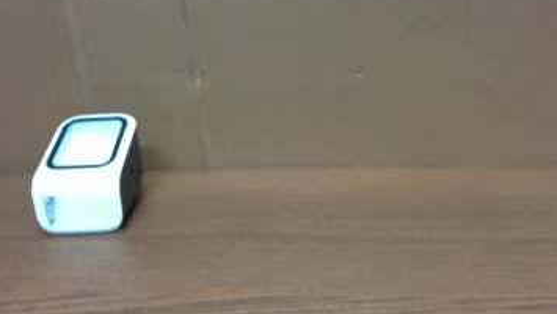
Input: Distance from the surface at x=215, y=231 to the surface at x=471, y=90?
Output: 32.9 cm
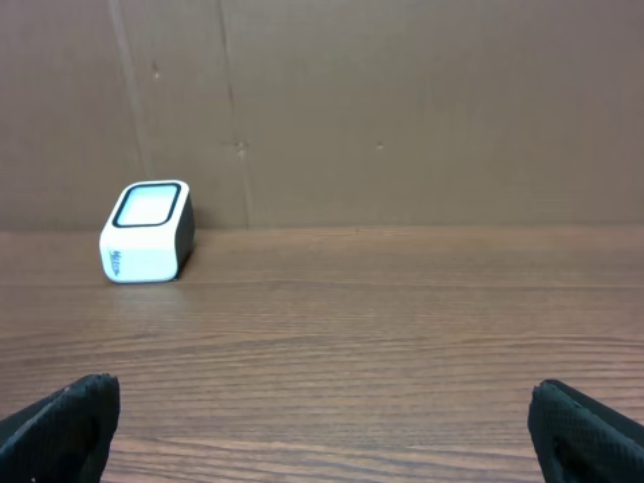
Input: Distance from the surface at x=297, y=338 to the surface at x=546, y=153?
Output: 41.2 cm
